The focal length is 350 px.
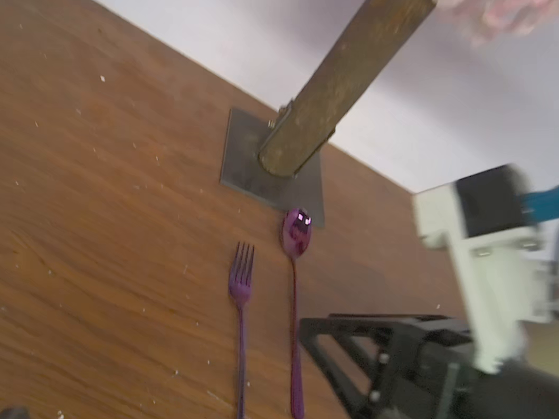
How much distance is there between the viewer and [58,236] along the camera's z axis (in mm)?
280

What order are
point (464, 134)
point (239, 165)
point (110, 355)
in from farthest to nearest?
point (464, 134) → point (239, 165) → point (110, 355)

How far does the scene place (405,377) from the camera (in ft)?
0.64

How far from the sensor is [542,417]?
0.595ft

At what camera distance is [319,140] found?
0.45 metres

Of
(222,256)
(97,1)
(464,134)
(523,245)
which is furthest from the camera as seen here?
(464,134)

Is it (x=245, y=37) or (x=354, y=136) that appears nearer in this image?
(x=245, y=37)

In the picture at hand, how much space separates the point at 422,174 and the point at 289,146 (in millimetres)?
322

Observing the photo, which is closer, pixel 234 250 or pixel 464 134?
pixel 234 250

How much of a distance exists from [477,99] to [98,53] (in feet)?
1.77

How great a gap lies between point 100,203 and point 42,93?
0.486 ft

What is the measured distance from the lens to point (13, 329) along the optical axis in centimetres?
22.5

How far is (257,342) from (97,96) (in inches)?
12.68

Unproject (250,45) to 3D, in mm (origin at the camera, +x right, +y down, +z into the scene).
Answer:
(-48, -231, 547)

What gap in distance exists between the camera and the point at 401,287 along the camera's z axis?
0.53 metres

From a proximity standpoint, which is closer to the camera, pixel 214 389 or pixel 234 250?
pixel 214 389

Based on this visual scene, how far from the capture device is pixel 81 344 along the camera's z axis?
248mm

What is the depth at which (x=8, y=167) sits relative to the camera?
0.28 meters

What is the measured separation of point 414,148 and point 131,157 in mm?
467

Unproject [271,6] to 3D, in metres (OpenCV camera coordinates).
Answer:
(-0.017, -0.265, 0.512)

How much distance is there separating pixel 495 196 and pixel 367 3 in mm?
204

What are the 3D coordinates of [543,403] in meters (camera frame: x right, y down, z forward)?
(0.112, 0.080, 0.184)

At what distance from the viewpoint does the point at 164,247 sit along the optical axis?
0.34m
